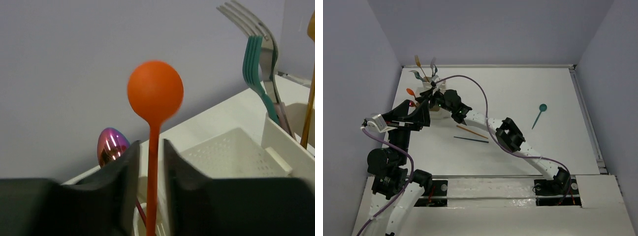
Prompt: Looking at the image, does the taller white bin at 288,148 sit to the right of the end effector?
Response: yep

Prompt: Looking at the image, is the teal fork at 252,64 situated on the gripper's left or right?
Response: right

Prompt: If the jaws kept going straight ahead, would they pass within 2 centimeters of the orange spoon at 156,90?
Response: nope

